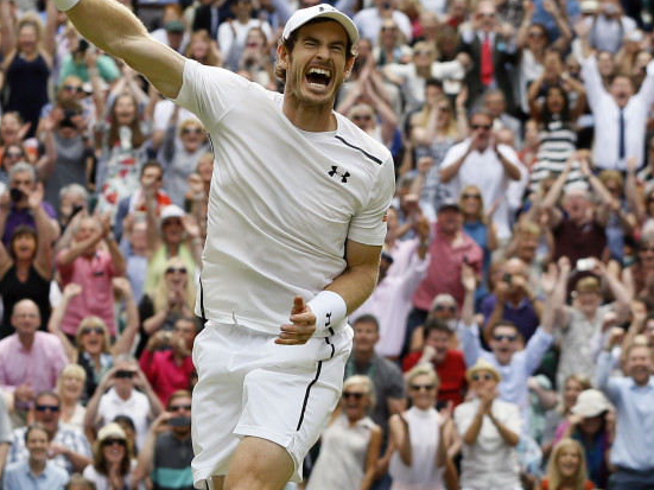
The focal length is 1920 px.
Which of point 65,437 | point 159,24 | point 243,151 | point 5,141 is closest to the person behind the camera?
point 243,151

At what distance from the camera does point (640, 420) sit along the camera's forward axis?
14667mm

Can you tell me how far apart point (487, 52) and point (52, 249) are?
18.3 ft

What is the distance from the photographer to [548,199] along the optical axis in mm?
16759

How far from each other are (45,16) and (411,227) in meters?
4.86

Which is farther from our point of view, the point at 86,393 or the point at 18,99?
the point at 18,99

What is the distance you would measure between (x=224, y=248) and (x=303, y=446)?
70 cm

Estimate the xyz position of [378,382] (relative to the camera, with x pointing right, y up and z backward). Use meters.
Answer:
(0.40, -1.08, -14.99)

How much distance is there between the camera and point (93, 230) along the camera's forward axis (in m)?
15.6

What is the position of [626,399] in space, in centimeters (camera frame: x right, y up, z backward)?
(229, -118, -1468)

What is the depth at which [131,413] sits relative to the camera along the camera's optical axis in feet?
47.6

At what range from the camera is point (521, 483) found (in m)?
14.7

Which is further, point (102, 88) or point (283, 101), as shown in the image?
point (102, 88)

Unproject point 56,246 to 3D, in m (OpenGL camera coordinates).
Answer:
(-2.25, -0.01, -15.91)

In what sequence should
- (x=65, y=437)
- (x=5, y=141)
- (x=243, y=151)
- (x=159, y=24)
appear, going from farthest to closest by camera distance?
(x=159, y=24), (x=5, y=141), (x=65, y=437), (x=243, y=151)

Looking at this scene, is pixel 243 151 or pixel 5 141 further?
pixel 5 141

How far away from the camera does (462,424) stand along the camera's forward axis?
14.5m

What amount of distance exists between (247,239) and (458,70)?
12897 millimetres

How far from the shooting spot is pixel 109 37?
6032 millimetres

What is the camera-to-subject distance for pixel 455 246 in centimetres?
1632

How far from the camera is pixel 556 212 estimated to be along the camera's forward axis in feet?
54.6

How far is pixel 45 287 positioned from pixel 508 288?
381 cm

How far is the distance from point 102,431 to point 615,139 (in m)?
6.52
